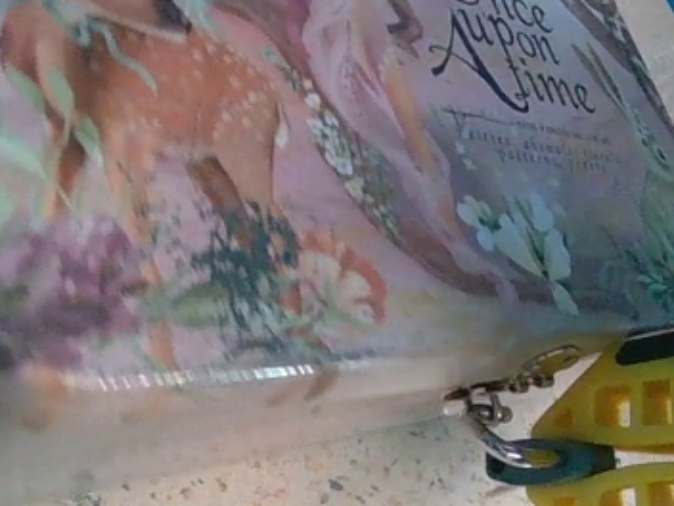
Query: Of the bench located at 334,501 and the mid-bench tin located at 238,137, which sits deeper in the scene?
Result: the bench
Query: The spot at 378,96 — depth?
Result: about 15.9 cm
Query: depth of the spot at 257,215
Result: about 12.3 cm
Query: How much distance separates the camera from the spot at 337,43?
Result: about 15.9 cm
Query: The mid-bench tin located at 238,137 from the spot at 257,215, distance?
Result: about 1.5 cm
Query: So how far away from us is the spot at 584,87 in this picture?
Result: about 21.8 cm
